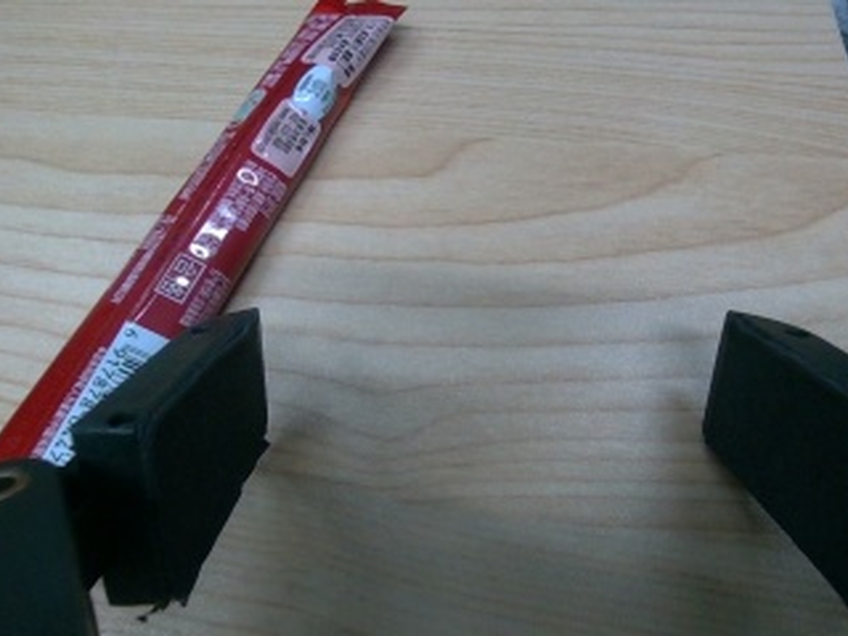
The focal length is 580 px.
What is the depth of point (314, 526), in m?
0.097
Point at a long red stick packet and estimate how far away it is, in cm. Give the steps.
Location: (215, 245)
Opposite edges: (162, 215), (243, 275)
Size in pixels = √((243 - 162)² + (275 - 215)²) = 101 px
True size ≈ 2.0 cm
Depth = focal length × true size / size in pixels = 580 × 2.0 / 101 = 11.5 cm
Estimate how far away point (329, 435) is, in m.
0.104
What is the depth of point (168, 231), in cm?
11.4
